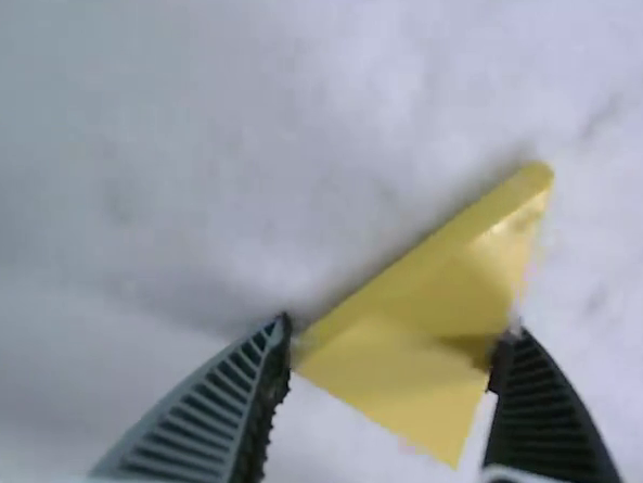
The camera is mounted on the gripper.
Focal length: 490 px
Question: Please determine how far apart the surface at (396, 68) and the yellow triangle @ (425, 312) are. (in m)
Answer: 0.052

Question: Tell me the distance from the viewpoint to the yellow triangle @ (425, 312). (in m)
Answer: 0.108

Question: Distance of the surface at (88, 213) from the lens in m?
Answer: 0.096

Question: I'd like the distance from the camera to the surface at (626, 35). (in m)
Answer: 0.079

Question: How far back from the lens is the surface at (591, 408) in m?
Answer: 0.136

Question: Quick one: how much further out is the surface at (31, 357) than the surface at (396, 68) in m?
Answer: 0.036

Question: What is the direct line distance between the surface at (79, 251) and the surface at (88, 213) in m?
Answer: 0.010

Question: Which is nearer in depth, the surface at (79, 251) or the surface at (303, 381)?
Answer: surface at (79, 251)

